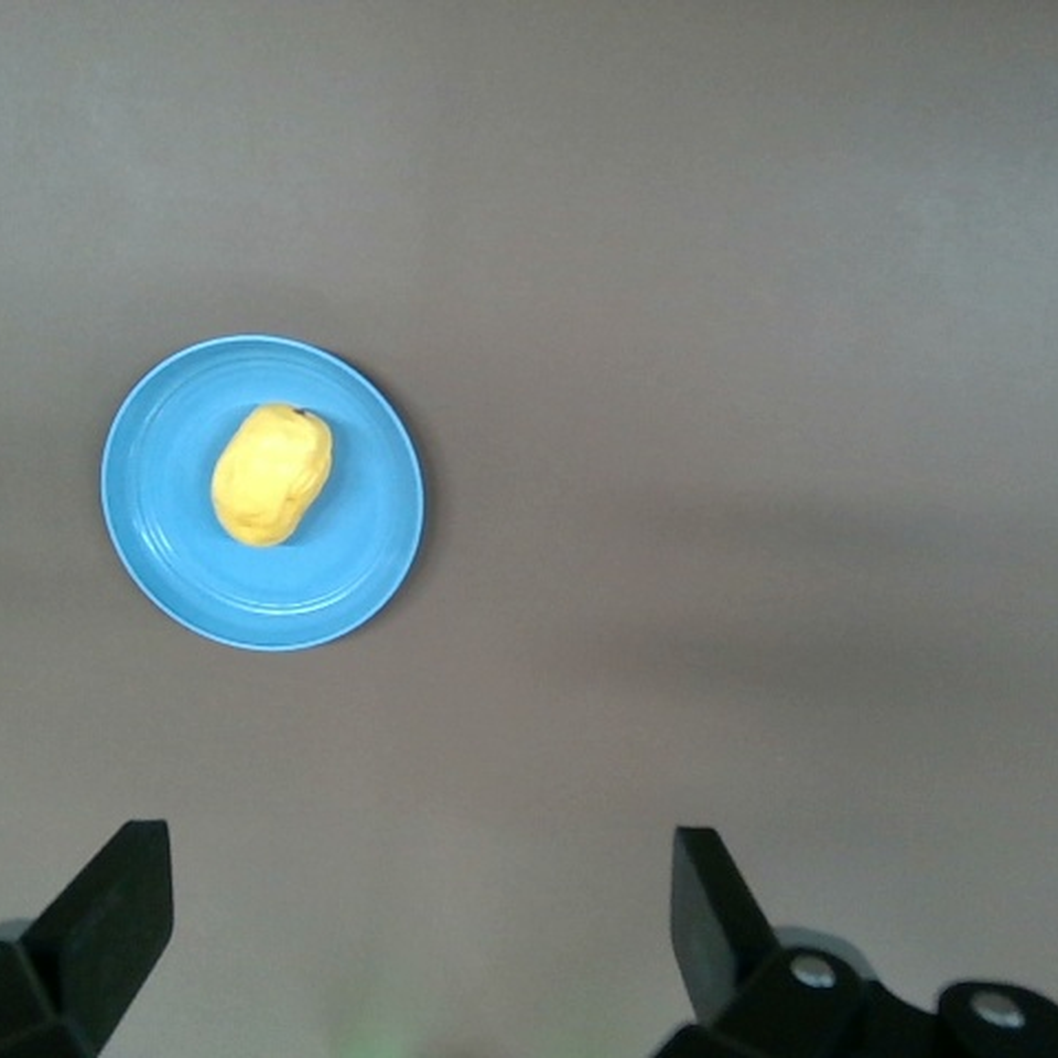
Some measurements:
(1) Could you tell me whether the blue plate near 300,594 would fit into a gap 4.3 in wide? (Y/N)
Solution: N
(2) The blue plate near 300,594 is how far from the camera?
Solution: The camera is separated from the blue plate near 300,594 by 559 mm.
